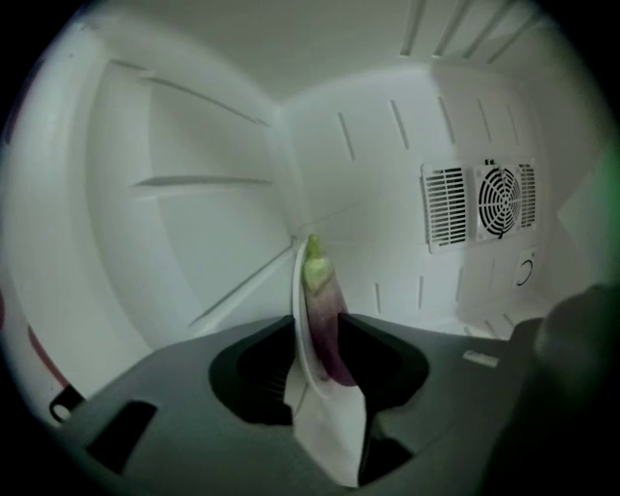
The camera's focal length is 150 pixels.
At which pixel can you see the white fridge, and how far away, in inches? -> column 195, row 194, 2.6 inches
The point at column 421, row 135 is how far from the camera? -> Approx. 4.6 inches.
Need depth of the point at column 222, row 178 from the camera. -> Approx. 3.2 inches.
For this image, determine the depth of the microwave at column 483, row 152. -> Not in frame.
